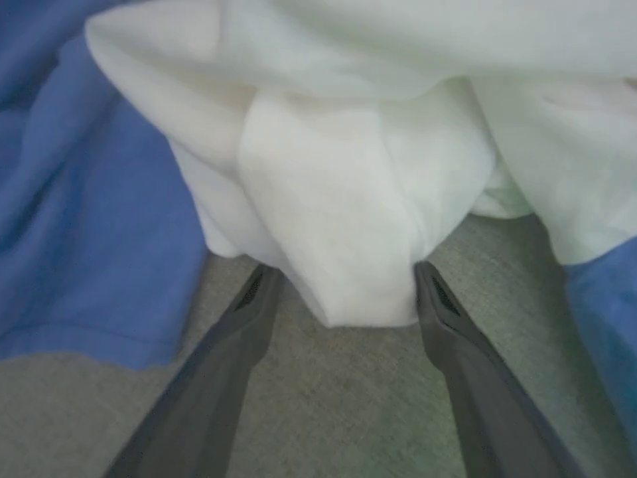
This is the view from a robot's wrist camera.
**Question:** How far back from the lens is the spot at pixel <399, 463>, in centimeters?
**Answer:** about 8.8 centimeters

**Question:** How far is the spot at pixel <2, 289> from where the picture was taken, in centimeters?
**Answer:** about 9.4 centimeters

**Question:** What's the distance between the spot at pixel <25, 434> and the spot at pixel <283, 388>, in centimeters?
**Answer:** about 7.6 centimeters

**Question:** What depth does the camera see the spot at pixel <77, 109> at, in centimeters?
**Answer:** about 9.8 centimeters

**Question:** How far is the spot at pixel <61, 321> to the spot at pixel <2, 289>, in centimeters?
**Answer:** about 1.8 centimeters

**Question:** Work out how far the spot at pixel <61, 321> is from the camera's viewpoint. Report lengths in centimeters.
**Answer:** about 9.7 centimeters

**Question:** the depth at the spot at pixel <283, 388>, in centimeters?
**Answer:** about 9.3 centimeters

